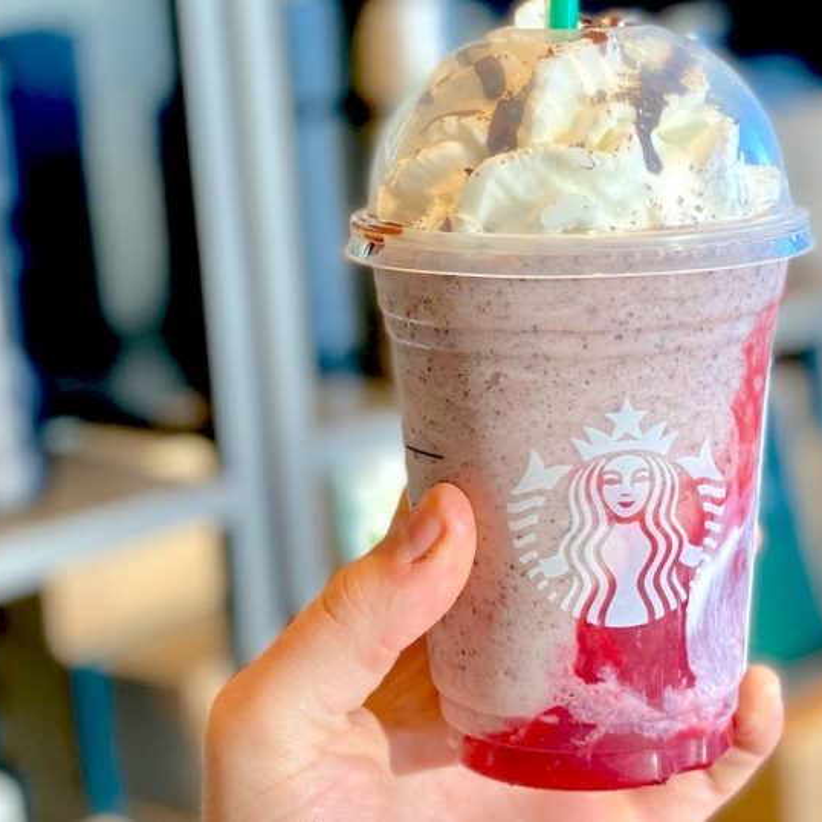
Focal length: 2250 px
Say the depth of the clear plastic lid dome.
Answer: approximately 0.504 metres
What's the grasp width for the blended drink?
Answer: approximately 0.083 metres
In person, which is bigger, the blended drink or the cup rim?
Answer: the blended drink
